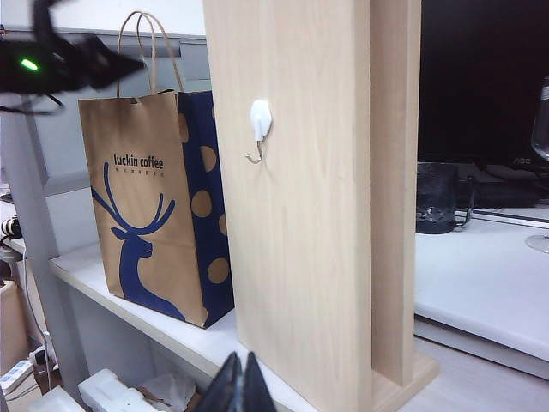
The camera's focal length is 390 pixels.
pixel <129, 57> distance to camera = 49.3 centimetres
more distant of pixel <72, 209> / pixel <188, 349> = Pixel <72, 209>
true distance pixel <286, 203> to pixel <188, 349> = 23.1 centimetres
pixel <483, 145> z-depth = 66.4 centimetres
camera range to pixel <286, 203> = 35.1 centimetres
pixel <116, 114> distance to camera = 47.5 centimetres
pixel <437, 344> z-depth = 43.5 centimetres
